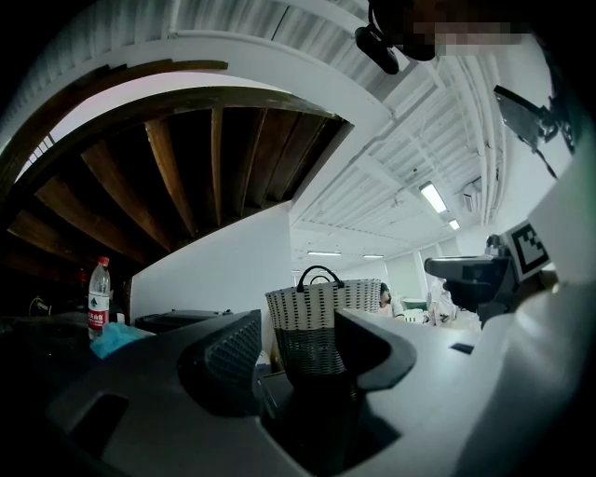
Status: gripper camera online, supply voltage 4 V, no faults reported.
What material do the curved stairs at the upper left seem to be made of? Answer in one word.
Wood
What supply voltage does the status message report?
4 V
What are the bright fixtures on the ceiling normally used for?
They are used to light up the room.
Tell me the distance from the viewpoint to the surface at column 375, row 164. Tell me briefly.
Close to 142 centimetres.
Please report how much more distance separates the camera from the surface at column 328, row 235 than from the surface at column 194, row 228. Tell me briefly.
Close to 216 centimetres.
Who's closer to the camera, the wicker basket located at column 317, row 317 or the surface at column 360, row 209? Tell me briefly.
I'd say the wicker basket located at column 317, row 317.
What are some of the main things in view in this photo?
Staircase, basket, bottle, ceiling lights, gripper jaws
